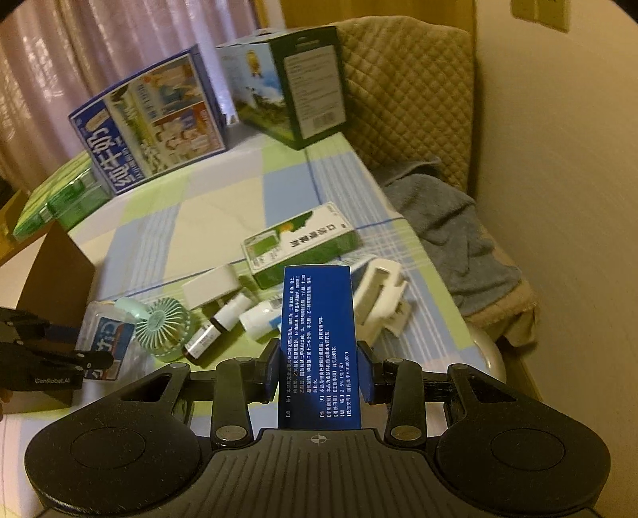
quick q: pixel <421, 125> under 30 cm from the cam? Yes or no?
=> No.
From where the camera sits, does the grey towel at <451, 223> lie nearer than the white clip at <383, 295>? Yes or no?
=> No.
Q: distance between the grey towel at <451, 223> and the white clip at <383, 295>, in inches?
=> Approximately 18.9 in.
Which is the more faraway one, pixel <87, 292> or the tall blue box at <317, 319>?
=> Pixel <87, 292>.
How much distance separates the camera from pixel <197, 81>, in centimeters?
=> Approximately 40.6 cm.
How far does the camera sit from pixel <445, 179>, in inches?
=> Approximately 30.0 in.
